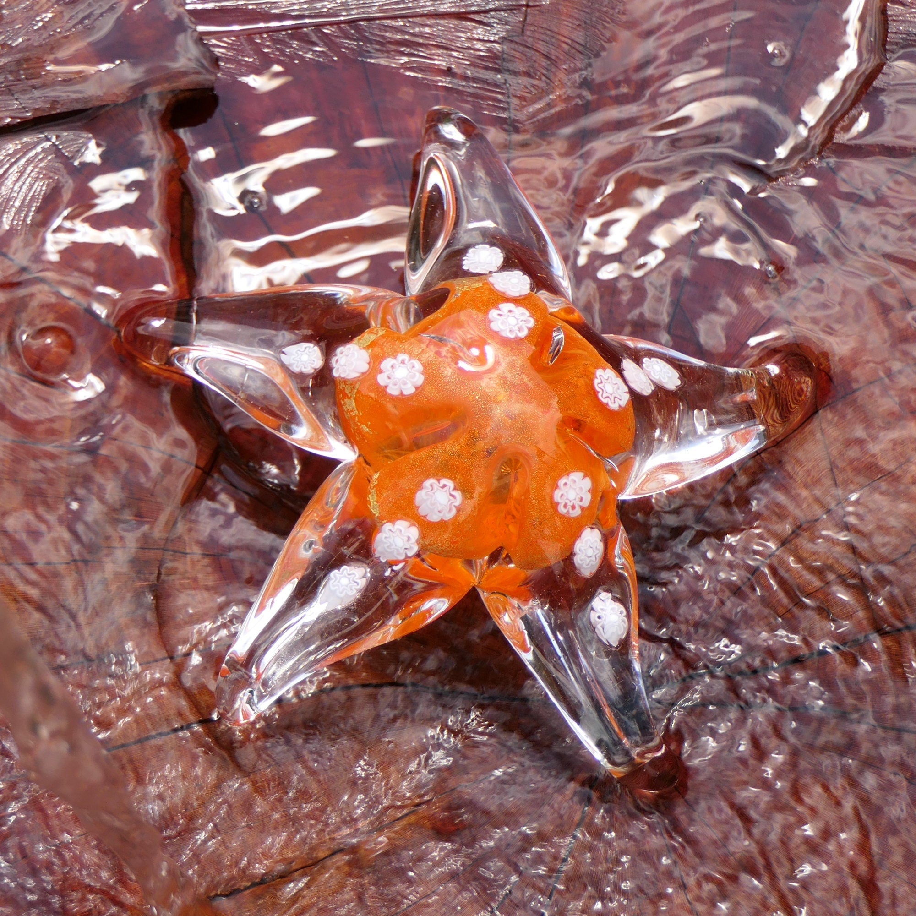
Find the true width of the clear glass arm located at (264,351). 2.1cm
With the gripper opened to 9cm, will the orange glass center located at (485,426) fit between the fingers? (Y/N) Y
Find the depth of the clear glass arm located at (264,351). 21.1cm
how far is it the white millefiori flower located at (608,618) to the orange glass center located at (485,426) 3.5cm
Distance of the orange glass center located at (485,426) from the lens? 19.4cm
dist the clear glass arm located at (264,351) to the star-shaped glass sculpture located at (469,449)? 4.0cm
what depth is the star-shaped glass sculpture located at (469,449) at 19.4cm
